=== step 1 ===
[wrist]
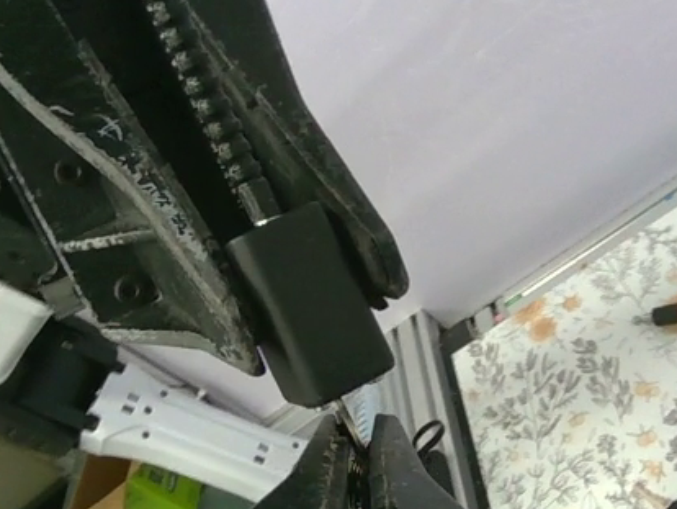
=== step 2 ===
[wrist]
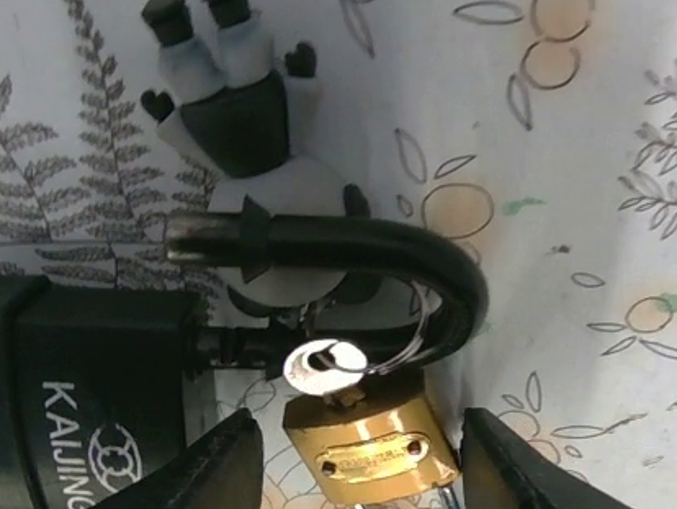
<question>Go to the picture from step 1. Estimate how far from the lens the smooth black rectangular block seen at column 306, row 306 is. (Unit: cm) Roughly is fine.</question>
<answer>about 12 cm</answer>
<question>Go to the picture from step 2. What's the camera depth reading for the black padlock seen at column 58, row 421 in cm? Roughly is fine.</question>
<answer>about 13 cm</answer>
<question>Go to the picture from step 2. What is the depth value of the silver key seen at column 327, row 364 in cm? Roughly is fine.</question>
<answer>about 13 cm</answer>
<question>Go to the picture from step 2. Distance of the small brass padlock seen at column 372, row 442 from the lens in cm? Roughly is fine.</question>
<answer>about 14 cm</answer>
